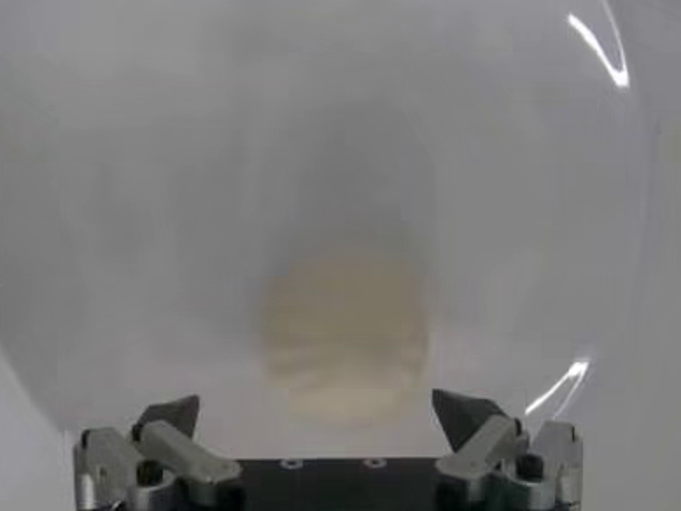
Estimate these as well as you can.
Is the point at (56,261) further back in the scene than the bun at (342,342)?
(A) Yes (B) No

(B) No

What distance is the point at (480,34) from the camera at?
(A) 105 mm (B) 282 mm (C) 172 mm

(B) 282 mm

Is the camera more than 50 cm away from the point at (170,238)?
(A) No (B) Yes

(A) No

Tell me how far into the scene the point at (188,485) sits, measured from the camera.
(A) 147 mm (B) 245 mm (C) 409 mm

(A) 147 mm

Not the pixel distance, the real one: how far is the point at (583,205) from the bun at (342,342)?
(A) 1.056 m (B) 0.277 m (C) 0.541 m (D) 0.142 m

(D) 0.142 m

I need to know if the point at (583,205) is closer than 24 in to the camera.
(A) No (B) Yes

(B) Yes

